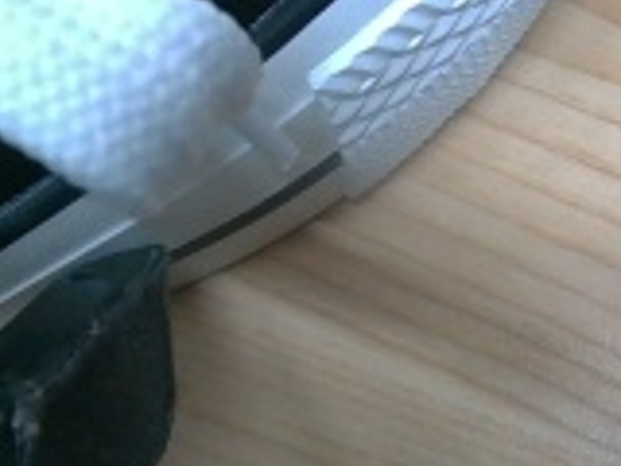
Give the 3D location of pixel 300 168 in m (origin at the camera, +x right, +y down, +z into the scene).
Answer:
(-0.001, -0.008, 0.107)

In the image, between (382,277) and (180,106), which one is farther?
(382,277)

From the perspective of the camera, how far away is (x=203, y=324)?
112mm

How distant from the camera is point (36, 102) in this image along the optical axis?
0.06 meters

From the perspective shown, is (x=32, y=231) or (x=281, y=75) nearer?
(x=32, y=231)

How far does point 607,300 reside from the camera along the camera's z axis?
0.11m

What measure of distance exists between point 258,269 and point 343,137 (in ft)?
0.07

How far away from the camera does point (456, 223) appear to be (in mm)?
116

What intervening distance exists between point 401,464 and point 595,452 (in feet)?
0.08

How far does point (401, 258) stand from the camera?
114mm

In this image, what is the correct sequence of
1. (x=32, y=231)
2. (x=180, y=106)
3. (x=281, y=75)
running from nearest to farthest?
(x=180, y=106)
(x=32, y=231)
(x=281, y=75)

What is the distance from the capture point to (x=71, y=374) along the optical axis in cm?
6.6

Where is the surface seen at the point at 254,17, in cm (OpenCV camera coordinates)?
(-0.7, -2.6, 10.5)

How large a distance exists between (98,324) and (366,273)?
0.157 feet

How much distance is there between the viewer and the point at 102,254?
0.292ft

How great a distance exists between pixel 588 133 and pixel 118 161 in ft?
0.27

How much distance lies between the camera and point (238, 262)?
0.12m

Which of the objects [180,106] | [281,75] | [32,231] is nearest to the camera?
[180,106]

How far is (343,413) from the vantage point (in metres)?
0.10

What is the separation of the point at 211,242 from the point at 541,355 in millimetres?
44

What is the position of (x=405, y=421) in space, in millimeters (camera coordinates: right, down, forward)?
(12, 23, 103)

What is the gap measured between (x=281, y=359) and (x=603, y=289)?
1.71 inches
